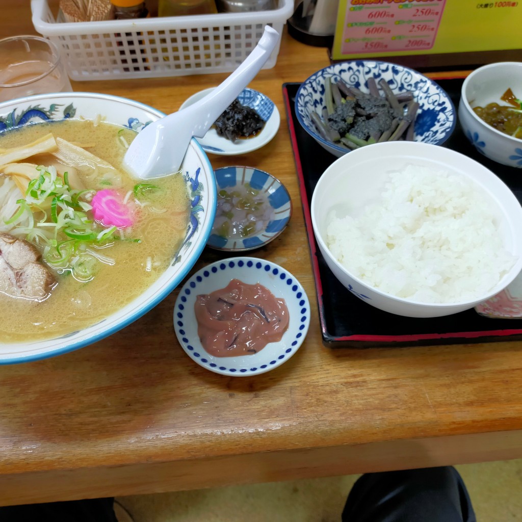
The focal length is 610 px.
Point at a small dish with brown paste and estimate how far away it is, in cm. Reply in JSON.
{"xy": [241, 316], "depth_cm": 41.8}
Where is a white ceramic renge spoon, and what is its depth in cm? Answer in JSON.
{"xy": [192, 118], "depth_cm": 42.9}
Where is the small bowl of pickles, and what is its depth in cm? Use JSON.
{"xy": [248, 209], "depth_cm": 47.1}
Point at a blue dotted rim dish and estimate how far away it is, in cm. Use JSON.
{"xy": [249, 277], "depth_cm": 43.6}
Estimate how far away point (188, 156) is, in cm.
42.3
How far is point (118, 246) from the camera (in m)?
0.401
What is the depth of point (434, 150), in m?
0.464
